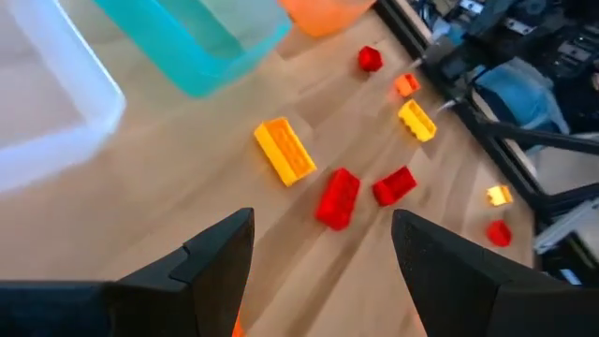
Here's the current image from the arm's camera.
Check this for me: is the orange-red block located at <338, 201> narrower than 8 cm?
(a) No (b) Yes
b
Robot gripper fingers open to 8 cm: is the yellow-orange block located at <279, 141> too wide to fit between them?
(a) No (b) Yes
a
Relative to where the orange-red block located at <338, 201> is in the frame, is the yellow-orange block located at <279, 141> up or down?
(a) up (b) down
a
